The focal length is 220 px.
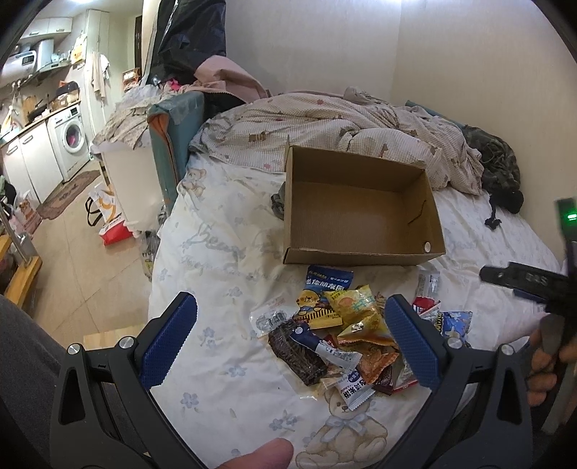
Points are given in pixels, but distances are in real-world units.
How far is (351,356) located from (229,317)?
17.3 centimetres

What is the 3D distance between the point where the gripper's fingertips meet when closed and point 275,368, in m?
0.178

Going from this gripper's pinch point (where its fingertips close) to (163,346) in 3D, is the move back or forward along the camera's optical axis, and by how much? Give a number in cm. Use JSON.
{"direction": "back", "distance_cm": 6.0}

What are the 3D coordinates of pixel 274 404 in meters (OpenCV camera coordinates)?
(-0.018, 0.203, 0.203)

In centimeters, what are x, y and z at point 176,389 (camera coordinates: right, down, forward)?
(-14.0, 19.5, 19.6)

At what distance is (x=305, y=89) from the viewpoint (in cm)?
150.4

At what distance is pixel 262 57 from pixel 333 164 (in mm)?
1501

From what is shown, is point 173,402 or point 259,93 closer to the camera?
point 173,402

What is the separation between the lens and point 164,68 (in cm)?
73.5

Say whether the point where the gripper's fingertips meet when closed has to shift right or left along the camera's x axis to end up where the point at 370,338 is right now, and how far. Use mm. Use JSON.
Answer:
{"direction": "right", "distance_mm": 100}

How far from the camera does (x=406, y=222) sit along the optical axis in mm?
447

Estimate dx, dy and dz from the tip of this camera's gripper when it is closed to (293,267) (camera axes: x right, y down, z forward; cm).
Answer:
(0.5, 2.6, 24.1)

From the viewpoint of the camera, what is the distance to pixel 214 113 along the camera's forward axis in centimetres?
88.0

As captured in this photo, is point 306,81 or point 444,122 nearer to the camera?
point 444,122

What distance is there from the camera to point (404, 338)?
0.082 meters

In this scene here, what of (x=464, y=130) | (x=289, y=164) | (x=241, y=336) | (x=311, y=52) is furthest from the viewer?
(x=311, y=52)

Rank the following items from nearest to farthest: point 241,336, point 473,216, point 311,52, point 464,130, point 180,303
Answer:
point 180,303, point 241,336, point 473,216, point 464,130, point 311,52

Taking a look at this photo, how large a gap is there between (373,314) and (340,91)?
6.017ft

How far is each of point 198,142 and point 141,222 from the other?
0.466m

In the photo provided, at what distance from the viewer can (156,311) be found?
28.5cm

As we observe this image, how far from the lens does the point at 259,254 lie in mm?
380

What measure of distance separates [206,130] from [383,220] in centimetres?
70.3

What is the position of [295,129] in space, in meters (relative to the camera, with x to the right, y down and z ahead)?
(0.017, -0.345, 0.701)

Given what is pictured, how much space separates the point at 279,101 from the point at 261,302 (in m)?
0.733

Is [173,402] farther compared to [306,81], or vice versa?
[306,81]

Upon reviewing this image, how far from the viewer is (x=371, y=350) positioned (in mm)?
245

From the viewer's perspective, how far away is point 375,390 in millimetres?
212
